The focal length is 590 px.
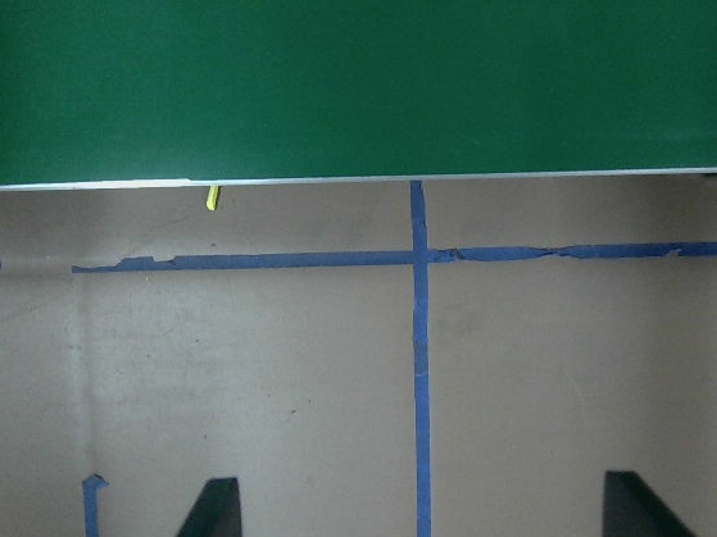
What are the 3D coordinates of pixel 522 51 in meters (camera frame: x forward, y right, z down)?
(0.346, 0.096, -0.127)

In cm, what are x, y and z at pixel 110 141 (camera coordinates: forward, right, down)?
(35.7, -14.7, -7.6)

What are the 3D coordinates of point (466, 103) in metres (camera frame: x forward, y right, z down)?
(0.348, 0.063, -0.097)

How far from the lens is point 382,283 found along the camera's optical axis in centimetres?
43.1

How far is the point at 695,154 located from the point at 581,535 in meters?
0.28

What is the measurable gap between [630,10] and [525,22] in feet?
0.20

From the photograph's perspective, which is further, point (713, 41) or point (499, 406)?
point (499, 406)

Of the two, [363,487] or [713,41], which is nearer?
[713,41]

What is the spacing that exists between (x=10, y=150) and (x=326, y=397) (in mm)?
260

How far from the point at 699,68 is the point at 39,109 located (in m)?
0.39

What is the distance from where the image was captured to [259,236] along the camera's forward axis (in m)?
0.43

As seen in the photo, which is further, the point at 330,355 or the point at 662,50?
the point at 330,355

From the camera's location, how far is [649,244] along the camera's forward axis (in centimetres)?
42.0

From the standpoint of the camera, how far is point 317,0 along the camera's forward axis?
350 millimetres

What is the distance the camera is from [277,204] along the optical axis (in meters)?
0.43

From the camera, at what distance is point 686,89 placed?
0.34 metres

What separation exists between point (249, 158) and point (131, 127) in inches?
2.86

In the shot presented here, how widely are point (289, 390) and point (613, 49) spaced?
31.2 centimetres

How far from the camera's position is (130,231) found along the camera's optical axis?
1.429ft

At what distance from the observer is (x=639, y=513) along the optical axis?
0.12 metres

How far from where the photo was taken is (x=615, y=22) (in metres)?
0.34
